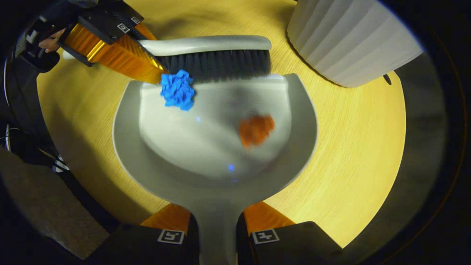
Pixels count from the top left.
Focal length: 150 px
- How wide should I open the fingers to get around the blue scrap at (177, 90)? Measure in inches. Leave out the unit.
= 1.5
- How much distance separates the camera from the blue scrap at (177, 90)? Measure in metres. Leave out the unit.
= 0.160
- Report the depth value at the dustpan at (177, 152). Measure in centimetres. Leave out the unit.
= 16.0
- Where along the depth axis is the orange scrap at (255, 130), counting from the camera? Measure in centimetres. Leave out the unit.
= 16.5
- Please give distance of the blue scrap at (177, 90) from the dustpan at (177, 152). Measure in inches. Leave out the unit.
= 3.0
